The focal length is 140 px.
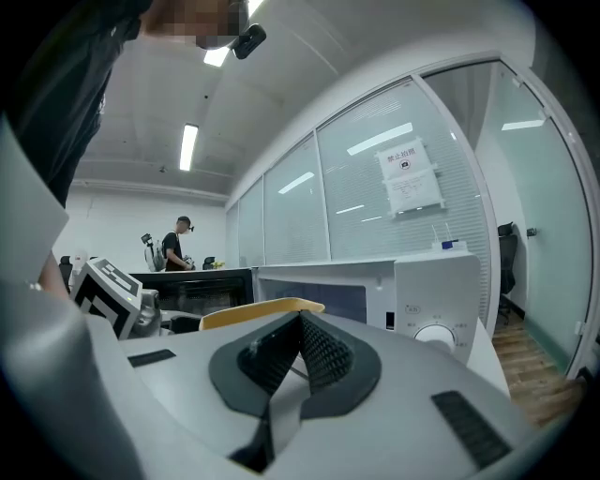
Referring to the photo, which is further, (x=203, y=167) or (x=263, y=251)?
(x=203, y=167)

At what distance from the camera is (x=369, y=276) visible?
6.32 inches

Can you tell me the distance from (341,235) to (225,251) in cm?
321.7

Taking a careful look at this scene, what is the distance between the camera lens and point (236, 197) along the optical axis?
2862mm

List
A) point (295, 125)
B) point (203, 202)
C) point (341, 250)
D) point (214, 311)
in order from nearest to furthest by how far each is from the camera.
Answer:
1. point (214, 311)
2. point (341, 250)
3. point (295, 125)
4. point (203, 202)

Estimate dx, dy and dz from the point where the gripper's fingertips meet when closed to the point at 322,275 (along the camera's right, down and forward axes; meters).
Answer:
(0.038, -0.002, 0.103)

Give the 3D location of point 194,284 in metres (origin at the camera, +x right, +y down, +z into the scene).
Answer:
(-0.243, 0.099, 0.272)

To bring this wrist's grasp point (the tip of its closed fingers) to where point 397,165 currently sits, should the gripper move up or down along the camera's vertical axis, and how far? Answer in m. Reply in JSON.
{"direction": "up", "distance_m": 0.544}

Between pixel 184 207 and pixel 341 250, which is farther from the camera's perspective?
pixel 184 207

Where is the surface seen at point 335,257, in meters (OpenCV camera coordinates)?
(0.266, 0.128, 1.094)

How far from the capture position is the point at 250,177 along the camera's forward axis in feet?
7.803

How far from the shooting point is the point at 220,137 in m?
2.292

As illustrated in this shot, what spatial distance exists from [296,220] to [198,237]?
9.563 ft

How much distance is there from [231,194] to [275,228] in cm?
225.3

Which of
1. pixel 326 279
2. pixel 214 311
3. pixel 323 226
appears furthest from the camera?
pixel 323 226

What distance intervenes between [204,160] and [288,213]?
3013 mm

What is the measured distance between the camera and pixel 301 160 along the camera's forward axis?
4.675 ft

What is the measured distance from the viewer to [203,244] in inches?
121.13

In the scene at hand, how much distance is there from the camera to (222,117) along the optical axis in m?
1.874

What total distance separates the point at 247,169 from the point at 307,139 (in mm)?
1676

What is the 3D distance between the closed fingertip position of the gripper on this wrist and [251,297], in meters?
0.285

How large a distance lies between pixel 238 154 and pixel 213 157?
2.061ft

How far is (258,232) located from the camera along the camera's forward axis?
204.1 cm

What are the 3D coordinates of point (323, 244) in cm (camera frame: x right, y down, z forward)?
(19.0, 2.6, 118.1)

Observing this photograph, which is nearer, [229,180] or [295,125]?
[295,125]

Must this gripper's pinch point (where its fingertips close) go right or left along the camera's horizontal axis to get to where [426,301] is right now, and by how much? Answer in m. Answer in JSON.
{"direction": "right", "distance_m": 0.115}

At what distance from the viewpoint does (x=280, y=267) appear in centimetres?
28.2
